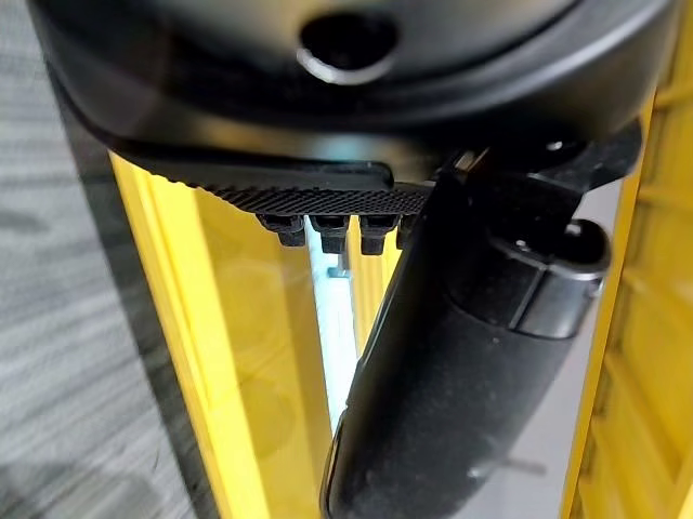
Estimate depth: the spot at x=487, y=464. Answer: 7.3 centimeters or so.
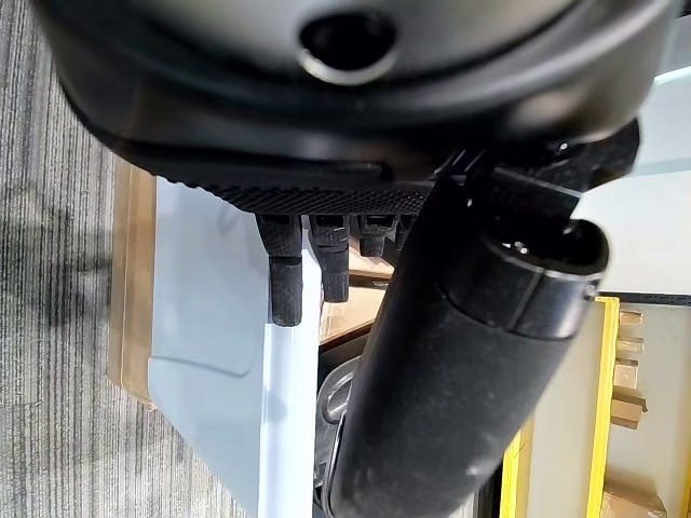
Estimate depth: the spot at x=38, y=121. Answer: 43.2 centimeters or so.
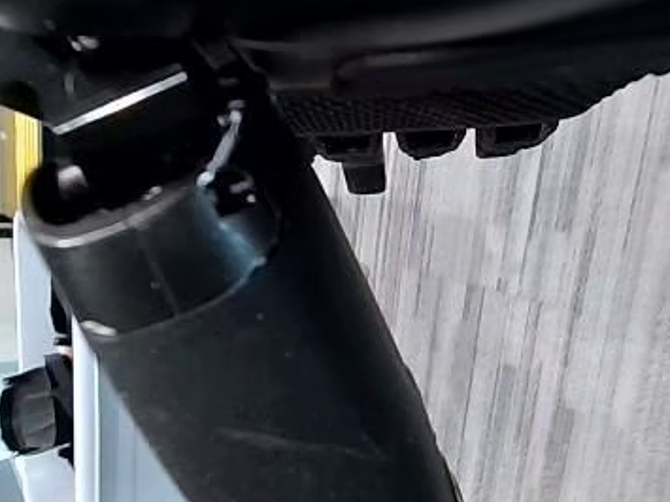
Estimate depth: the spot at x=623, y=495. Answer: 65.6 centimeters or so.
